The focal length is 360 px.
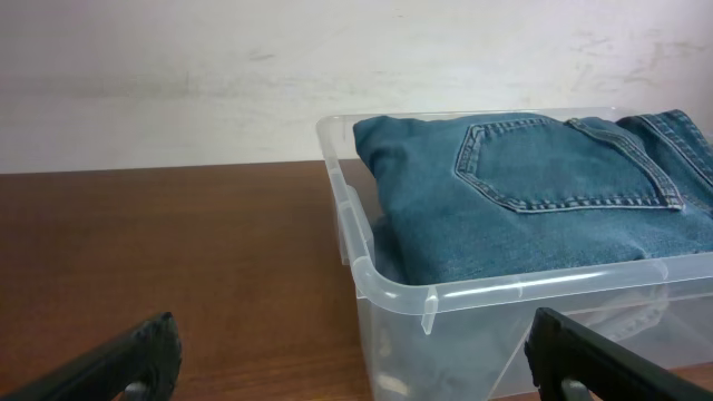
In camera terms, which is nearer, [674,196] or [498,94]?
[674,196]

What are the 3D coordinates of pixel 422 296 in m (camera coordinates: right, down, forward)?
(0.030, 0.043, 0.166)

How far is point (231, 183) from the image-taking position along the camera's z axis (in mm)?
550

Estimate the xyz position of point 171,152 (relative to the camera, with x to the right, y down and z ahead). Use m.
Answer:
(-0.305, -0.082, 0.588)

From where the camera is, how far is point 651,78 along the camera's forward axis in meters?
0.673

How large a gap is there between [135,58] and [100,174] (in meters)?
0.193

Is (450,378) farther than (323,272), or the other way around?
(323,272)

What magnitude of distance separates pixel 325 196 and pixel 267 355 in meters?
0.266

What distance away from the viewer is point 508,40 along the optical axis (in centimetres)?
59.5

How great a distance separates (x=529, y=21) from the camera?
58.6 cm

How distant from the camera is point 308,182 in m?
0.558

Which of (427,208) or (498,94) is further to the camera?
(498,94)

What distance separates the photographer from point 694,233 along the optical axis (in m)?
0.251

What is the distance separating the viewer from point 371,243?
0.211 meters

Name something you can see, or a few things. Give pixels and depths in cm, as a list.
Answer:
- container (368, 273): 17.6 cm
- jeans (535, 201): 27.9 cm

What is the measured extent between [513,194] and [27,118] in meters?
0.668

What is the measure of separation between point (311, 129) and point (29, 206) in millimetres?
407

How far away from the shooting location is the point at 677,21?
24.77 inches
